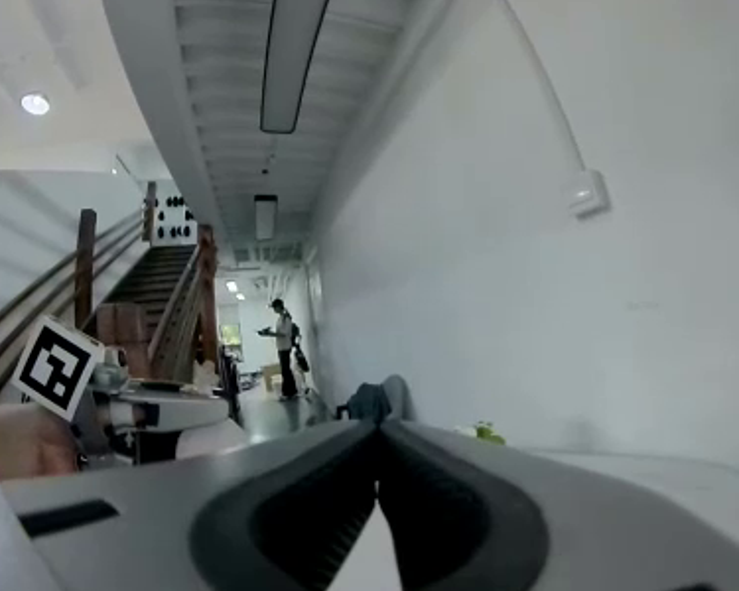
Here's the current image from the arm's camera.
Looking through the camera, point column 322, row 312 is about 367.6 centimeters away.
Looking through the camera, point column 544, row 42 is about 56.1 centimeters away.
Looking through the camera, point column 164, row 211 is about 561.2 centimeters away.
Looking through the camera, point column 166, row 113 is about 135.3 centimeters away.
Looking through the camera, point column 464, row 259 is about 104.5 centimeters away.
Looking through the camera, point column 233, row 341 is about 502.4 centimeters away.
